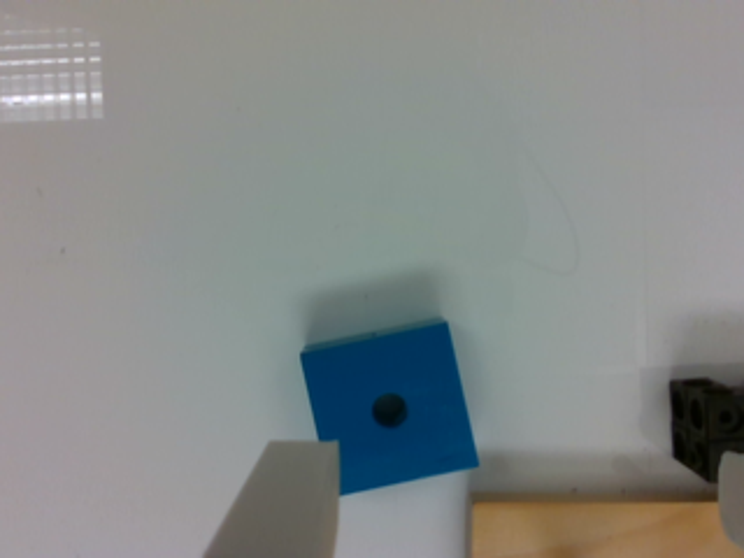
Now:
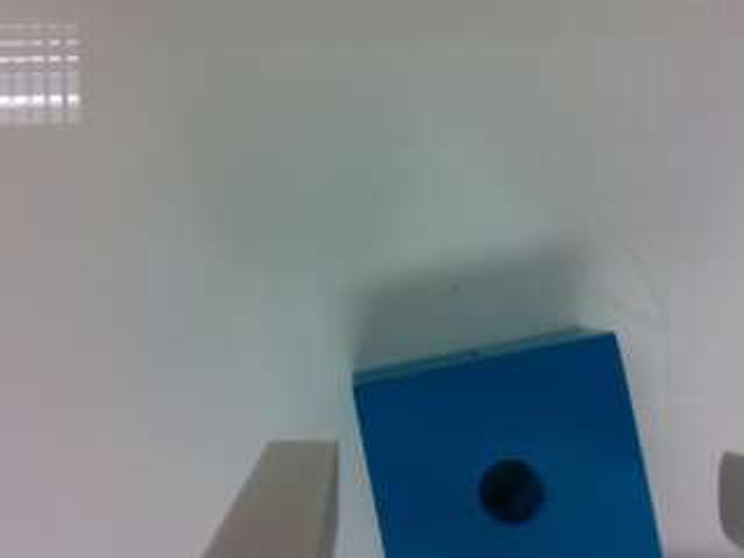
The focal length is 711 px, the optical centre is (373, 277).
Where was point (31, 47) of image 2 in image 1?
[57, 50]
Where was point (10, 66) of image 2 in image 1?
[38, 67]
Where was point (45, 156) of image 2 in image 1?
[72, 150]
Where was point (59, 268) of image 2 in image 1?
[87, 251]
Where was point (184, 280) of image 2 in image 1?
[200, 261]
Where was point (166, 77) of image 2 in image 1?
[180, 76]
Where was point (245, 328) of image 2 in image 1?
[255, 305]
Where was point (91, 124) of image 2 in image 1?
[113, 120]
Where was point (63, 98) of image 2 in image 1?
[88, 96]
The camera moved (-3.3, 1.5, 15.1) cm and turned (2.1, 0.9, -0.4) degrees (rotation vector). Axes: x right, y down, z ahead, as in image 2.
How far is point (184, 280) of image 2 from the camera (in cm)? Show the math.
Same point in image 1: (200, 261)
Lens distortion: small
Corrected for the turn = (200, 261) rotated by (-2.1, -0.9, 0.4) degrees = (188, 286)
Disparity in y = 286 - 280 = 6 px, too small to triangulate
Depth by eye ≈ 153.2 cm
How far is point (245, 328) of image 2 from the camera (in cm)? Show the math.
Same point in image 1: (255, 305)
Lens distortion: small
Corrected for the turn = (255, 305) rotated by (-2.1, -0.9, 0.4) degrees = (243, 330)
Disparity in x = 243 - 245 = -2 px, too small to triangulate
Depth by eye ≈ 153.7 cm
